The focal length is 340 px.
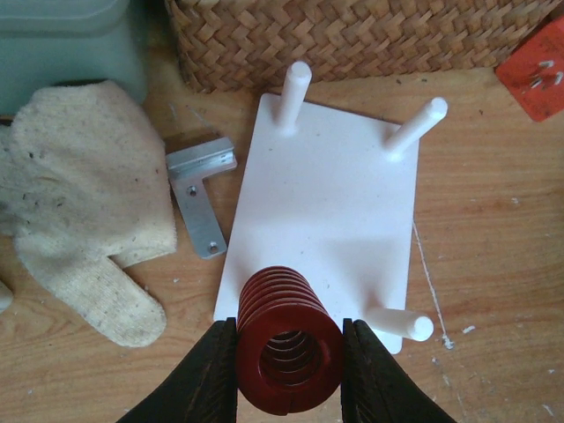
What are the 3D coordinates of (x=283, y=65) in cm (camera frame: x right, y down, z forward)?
(-0.3, -10.1, 23.0)

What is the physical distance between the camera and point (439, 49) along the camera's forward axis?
24.4cm

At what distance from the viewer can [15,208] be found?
0.203 m

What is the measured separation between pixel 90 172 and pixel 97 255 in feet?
0.155

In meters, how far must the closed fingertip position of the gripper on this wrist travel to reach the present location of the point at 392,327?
0.106

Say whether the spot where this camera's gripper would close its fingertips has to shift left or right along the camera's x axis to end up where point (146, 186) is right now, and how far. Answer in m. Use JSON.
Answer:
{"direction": "left", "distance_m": 0.083}

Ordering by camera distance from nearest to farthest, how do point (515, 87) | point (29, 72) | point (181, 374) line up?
point (181, 374) < point (29, 72) < point (515, 87)

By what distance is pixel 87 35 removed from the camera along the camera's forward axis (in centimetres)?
15.2

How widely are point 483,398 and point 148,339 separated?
0.226 meters

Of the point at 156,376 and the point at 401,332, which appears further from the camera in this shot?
the point at 156,376

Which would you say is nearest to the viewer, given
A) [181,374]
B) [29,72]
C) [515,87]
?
[181,374]

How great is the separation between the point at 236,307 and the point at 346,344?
13.6cm

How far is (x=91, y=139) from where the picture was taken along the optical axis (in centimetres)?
18.3

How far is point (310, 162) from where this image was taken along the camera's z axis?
0.775 ft

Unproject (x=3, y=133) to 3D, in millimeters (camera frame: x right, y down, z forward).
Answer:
(-175, -51, 209)

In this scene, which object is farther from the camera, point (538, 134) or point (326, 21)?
point (538, 134)

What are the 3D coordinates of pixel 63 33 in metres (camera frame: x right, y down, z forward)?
(-0.098, -0.079, 0.148)

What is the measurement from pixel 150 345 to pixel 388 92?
0.253 meters

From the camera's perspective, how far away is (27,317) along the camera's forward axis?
0.203 metres

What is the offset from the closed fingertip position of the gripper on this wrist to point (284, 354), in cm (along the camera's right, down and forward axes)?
(-0.2, 0.9, 0.8)

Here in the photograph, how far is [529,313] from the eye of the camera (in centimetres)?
25.2

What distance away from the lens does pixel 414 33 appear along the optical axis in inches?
8.79

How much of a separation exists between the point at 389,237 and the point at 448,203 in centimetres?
6.6

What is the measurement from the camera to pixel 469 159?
27.4 centimetres

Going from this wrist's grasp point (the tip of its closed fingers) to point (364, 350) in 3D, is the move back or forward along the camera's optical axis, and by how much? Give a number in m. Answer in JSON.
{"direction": "back", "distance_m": 0.024}

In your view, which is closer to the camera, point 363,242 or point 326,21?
point 326,21

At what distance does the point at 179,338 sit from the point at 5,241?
0.403ft
